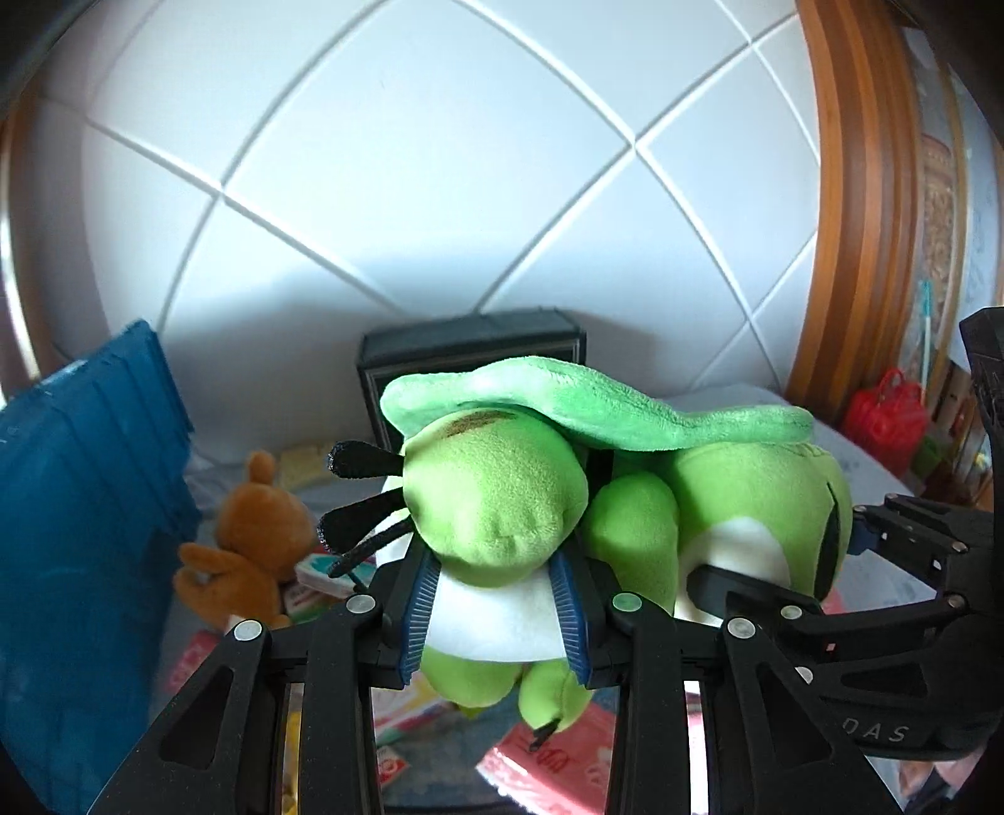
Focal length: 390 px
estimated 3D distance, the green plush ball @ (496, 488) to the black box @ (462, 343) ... 0.37 meters.
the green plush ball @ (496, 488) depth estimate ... 0.09 meters.
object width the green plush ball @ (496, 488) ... 0.05 meters.
